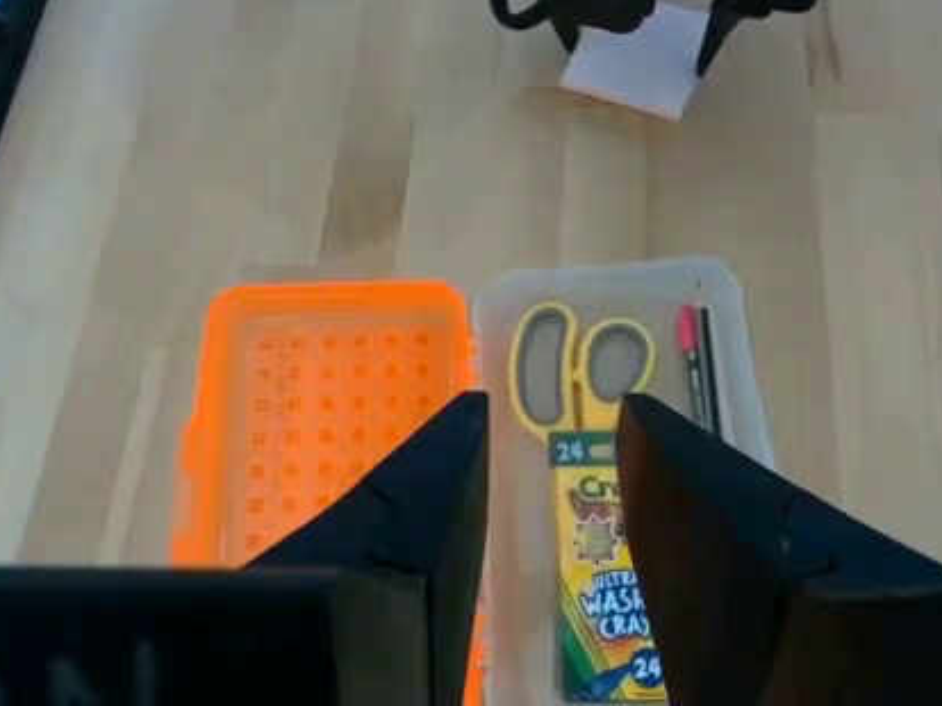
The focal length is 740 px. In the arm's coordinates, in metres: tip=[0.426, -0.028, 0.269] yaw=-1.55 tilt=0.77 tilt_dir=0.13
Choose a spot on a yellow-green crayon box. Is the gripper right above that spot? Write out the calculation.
Yellow-green crayon box: pixel (601, 572)
Going straight down, the gripper lands at: (575, 563)
Offset right in the image ≈ 0.011 m
Offset up in the image ≈ -0.004 m
Image right, in the arm's axes = (cos(yaw), sin(yaw)) = (cos(-1.55), sin(-1.55)) = (0.021, -1.000)
Image up, in the arm's axes = (-sin(yaw), cos(yaw)) = (1.000, 0.021)
Move = offset right × image right + offset up × image up = 0.011 × (0.021, -1.000) + (-0.004) × (1.000, 0.021) = (-0.004, -0.011) m
Target = tip + move = (0.426, -0.028) + (-0.004, -0.011) = (0.422, -0.039) m
Distance to move = √((-0.004)² + (-0.011)²) = 0.012 m
Lined up (within 0.02 m)? 0.012 < 0.02, so yes
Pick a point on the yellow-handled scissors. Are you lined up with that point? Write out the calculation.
Yellow-handled scissors: pixel (579, 367)
Going straight down, the gripper lands at: (575, 563)
Offset right in the image ≈ 0.006 m
Offset up in the image ≈ 0.097 m
Image right, in the arm's axes = (cos(yaw), sin(yaw)) = (cos(-1.55), sin(-1.55)) = (0.021, -1.000)
Image up, in the arm's axes = (-sin(yaw), cos(yaw)) = (1.000, 0.021)
Move = offset right × image right + offset up × image up = 0.006 × (0.021, -1.000) + 0.097 × (1.000, 0.021) = (0.097, -0.004) m
Target = tip + move = (0.426, -0.028) + (0.097, -0.004) = (0.523, -0.032) m
Distance to move = √(0.097² + (-0.004)²) = 0.097 m
Lined up (within 0.02 m)? 0.097 ≥ 0.02, so no
